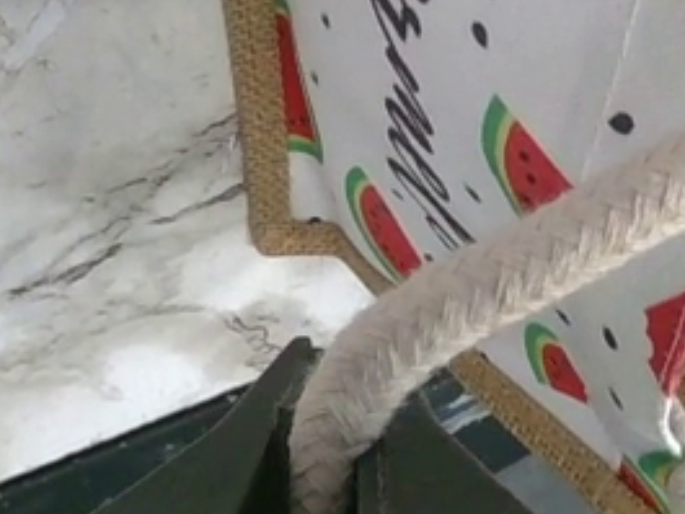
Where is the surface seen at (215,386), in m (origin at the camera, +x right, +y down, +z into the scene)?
(-0.040, 0.041, 0.327)

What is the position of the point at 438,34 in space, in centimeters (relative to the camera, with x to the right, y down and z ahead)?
(1.8, -4.1, 18.4)

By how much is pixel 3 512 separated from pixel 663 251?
22.6cm

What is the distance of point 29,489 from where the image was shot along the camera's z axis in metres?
0.30

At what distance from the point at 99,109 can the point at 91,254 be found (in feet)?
0.14

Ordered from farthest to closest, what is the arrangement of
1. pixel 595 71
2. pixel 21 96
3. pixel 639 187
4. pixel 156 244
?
pixel 156 244
pixel 21 96
pixel 595 71
pixel 639 187

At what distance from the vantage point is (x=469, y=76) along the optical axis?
0.589 feet

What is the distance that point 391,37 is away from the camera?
7.88 inches

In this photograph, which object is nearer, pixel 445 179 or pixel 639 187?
pixel 639 187

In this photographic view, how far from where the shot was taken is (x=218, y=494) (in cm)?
8.7

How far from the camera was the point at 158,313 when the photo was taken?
11.57 inches

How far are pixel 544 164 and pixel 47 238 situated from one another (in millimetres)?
138

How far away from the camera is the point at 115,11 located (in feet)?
0.76

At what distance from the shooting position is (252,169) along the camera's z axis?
0.28 m

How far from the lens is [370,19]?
0.20 m

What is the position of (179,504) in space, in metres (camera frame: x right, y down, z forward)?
(-0.014, 0.021, 0.086)

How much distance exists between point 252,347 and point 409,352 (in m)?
0.23

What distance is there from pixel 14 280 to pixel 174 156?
51 millimetres

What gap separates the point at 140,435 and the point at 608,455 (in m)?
0.17

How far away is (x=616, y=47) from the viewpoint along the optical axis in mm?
142

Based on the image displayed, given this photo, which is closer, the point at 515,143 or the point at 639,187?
the point at 639,187

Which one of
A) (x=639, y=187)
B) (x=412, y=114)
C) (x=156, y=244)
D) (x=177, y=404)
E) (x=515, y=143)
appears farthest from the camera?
(x=177, y=404)

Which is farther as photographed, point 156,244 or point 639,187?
point 156,244
